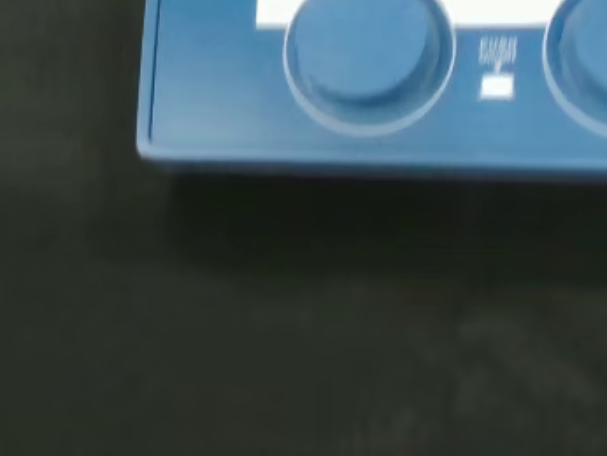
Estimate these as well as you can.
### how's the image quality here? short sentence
It's dim and a bit blurry, with the small printed text smeared.

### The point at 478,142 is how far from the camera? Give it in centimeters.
24.4 centimeters

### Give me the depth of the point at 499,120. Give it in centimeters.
24.3 centimeters

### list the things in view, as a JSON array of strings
["blue panel or device with round knob-like features and white markings", "dark surface"]

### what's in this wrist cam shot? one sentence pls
Part of a blue panel or device with two round knob-like features and white markings sits at the top of the frame, over a dark, plain surface.

